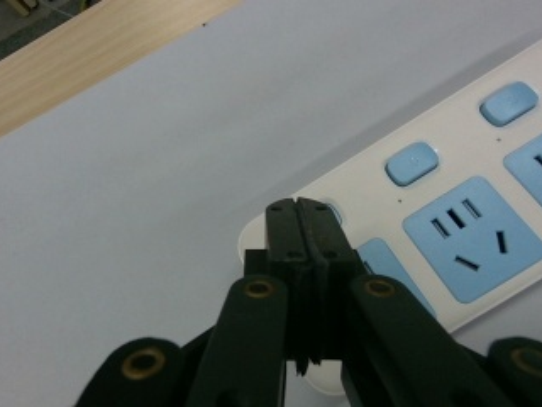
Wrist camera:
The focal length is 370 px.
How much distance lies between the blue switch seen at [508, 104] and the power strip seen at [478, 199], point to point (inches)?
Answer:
1.5in
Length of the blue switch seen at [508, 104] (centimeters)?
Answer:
1.9cm
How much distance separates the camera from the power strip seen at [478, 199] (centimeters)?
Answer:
12.8cm
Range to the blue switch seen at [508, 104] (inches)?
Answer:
5.3in
